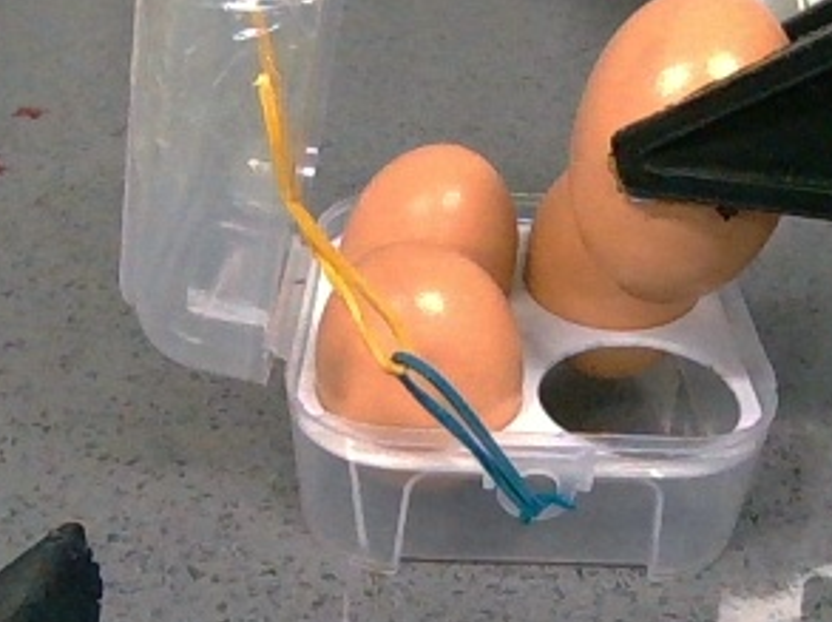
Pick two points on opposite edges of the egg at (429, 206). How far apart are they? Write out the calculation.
Physical size ≈ 3.7 cm
Edge pixels: (360, 191), (516, 225)
Apparent size = √((516 - 360)² + (225 - 191)²) = 160 px
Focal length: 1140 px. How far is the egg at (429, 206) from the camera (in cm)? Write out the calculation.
Depth = focal length · physical size / apparent size = 1140 · 3.7 / 160 = 26.4 cm
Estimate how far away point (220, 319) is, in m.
0.208
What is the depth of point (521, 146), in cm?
42.5
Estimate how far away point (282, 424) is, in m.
0.275
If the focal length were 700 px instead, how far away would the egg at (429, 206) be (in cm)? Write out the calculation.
Depth = focal length · physical size / apparent size = 700 · 3.7 / 160 = 16.2 cm
